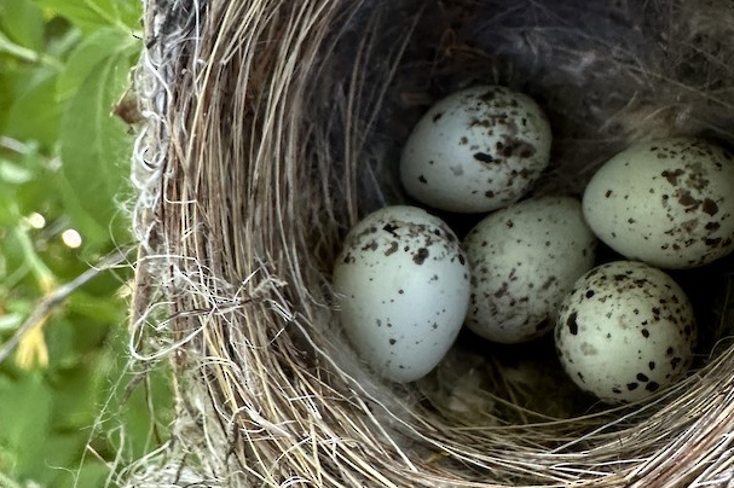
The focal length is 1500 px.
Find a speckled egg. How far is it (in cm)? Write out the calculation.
Location: (400, 291)
Opposite edges: (400, 205), (403, 381)
Size in pixels = √((403 − 400)² + (381 − 205)²) = 176 px
True size ≈ 1.9 cm
Depth = focal length × true size ÷ size in pixels = 1500 × 1.9 ÷ 176 = 16.2 cm
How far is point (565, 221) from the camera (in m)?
0.18
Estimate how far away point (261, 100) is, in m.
0.15
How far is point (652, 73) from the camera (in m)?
0.18
